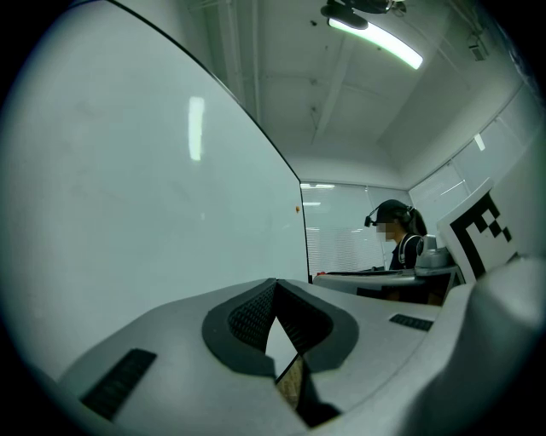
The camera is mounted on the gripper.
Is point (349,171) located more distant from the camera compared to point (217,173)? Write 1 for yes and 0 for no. 1
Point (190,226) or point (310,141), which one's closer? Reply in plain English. In the comparison between point (310,141) and point (190,226), the closer to the camera is point (190,226).
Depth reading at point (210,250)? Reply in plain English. From the viewpoint of this photo, point (210,250) is 204 millimetres away.
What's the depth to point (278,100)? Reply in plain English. Relative to the camera, point (278,100) sits at a depth of 1725 millimetres.
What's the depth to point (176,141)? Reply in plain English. The range from the camera to point (176,141) is 169 millimetres.
